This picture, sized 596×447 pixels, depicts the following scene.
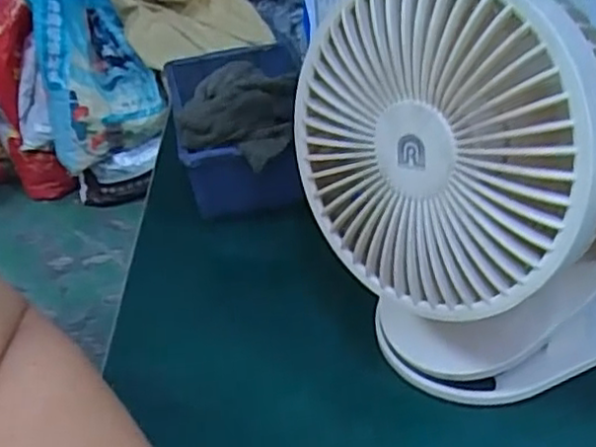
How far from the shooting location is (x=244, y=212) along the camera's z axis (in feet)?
1.41

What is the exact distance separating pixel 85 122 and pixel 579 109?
1715 millimetres

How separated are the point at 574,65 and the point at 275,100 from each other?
10.07 inches

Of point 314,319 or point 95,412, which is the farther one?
point 314,319

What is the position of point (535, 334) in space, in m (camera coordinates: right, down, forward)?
(0.101, 0.047, 0.292)

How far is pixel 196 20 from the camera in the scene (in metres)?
2.13

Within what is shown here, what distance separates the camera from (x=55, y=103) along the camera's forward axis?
1876mm

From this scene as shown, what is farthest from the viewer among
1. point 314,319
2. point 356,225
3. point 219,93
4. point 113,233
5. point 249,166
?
point 113,233

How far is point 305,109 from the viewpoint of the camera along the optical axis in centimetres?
29.3

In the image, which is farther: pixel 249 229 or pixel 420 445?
pixel 249 229

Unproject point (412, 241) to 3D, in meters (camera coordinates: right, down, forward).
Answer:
(0.045, 0.007, 0.267)

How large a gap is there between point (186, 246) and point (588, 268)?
0.24 metres

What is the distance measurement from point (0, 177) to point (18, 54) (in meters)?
0.37

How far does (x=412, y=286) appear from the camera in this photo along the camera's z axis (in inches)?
10.86

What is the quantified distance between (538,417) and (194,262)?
212mm

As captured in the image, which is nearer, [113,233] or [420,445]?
[420,445]

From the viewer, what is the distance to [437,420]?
1.000 ft

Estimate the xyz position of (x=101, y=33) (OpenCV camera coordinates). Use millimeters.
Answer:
(-573, -556, 2046)

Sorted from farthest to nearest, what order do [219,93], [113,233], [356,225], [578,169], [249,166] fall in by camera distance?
[113,233]
[219,93]
[249,166]
[356,225]
[578,169]

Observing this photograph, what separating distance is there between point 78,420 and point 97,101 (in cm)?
171.7

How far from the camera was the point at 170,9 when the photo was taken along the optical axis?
211.2cm

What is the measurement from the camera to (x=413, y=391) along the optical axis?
319 millimetres

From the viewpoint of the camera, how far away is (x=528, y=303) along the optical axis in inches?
11.39
